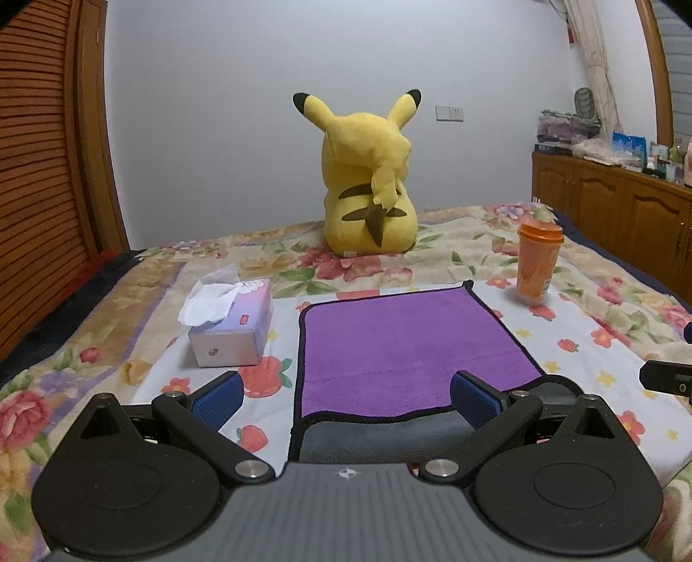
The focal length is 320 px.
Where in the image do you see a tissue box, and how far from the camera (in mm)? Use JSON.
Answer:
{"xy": [231, 328], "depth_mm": 377}

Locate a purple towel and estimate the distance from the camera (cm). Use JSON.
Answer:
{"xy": [406, 346], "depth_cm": 41.4}

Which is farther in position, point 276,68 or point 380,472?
point 276,68

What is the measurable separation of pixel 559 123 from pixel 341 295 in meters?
1.769

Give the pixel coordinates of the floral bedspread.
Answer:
(65, 368)

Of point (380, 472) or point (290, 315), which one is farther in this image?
point (290, 315)

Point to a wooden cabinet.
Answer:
(626, 215)

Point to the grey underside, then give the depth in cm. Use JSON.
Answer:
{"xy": [389, 437], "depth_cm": 26.2}

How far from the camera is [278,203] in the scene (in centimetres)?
167.6

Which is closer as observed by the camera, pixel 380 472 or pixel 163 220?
pixel 380 472

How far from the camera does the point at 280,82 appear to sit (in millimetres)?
1375

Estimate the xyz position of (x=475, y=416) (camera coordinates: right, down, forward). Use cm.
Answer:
(4.9, 4.6, 11.3)

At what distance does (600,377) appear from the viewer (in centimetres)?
31.2

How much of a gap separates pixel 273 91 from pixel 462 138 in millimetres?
1085

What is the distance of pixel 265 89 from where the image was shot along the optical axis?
1382 millimetres

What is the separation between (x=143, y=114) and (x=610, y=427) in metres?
2.066

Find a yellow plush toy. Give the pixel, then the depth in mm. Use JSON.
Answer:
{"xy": [368, 190], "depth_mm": 722}

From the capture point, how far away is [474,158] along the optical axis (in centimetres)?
166.7

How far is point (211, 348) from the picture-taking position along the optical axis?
1.256 feet

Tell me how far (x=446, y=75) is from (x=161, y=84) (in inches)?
63.07

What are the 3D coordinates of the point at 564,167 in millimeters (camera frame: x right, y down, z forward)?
(1202, -740, 1397)

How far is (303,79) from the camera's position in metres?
1.385

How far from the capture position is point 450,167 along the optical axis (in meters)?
1.689
